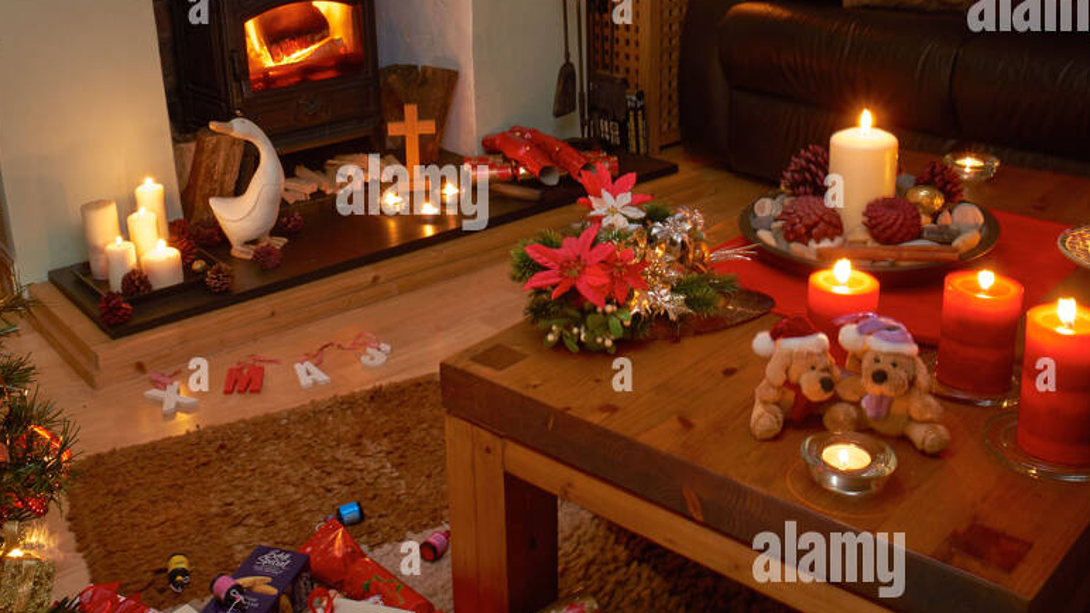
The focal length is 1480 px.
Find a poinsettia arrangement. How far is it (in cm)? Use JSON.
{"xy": [616, 267], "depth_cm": 169.1}
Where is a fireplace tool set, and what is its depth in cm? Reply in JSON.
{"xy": [578, 79], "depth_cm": 369.2}
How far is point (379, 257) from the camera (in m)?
2.983
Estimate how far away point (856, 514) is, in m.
1.367
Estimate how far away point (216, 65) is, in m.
3.145
